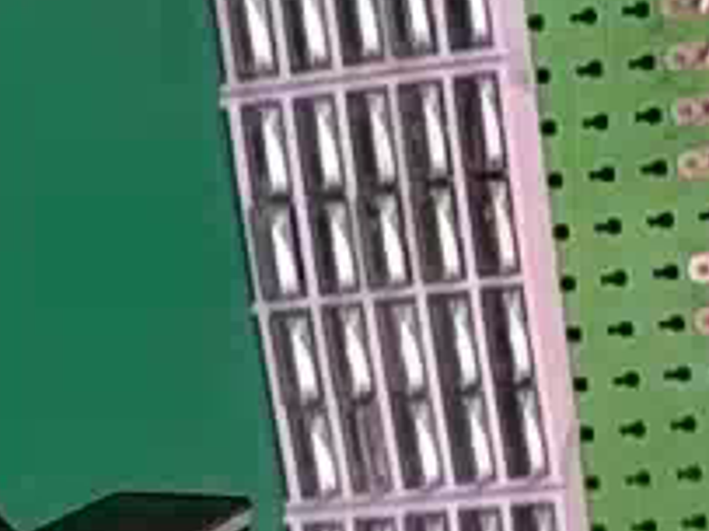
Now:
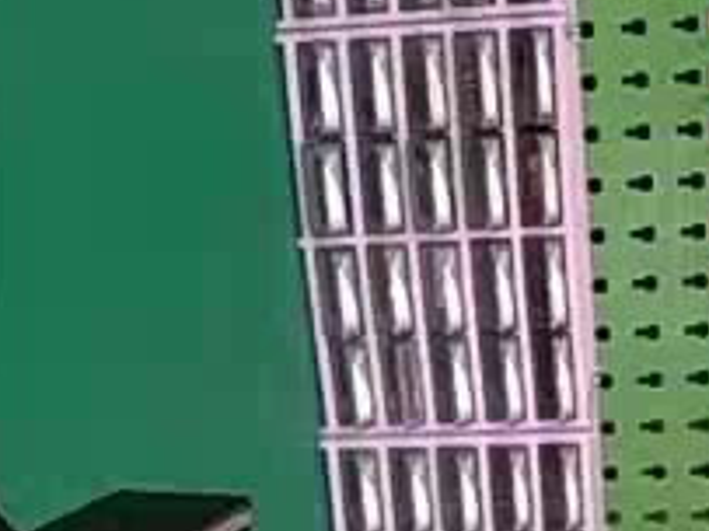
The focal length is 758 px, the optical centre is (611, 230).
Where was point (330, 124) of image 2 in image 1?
[277, 184]
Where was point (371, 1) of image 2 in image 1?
[314, 59]
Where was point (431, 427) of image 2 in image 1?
[397, 494]
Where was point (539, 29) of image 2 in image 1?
[484, 75]
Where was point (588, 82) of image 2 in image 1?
[547, 127]
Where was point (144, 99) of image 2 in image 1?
[65, 168]
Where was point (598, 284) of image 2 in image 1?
[572, 333]
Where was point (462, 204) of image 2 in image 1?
[417, 259]
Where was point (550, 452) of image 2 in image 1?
[523, 513]
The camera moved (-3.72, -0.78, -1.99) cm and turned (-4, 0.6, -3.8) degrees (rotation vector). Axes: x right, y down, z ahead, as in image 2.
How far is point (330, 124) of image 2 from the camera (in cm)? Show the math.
Same point in image 1: (277, 184)
Lens distortion: small
Without the rotation = (277, 184) rotated by (4, -0.6, 3.8) degrees = (270, 108)
Shift in x = 270 - 330 = -60 px
Pixels from centre = 270 - 611 = -341 px
Depth = (focal length × move right - pixels from centre × move ahead) / shift = (758 × (-3.72) - (-341) × (-1.99)) / (-60) = (-2819.76 - 678.59) / (-60) = -3498.35 / (-60) = 58.3 cm
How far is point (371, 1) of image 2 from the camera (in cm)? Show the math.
Same point in image 1: (314, 59)
Lens distortion: small
Without the rotation = (314, 59) rotated by (4, -0.6, 3.8) degrees = (313, -19)
Shift in x = 313 - 371 = -58 px
Pixels from centre = 313 - 611 = -298 px
Depth = (focal length × move right - pixels from centre × move ahead) / shift = (758 × (-3.72) - (-298) × (-1.99)) / (-58) = (-2819.76 - 593.02) / (-58) = -3412.78 / (-58) = 58.8 cm
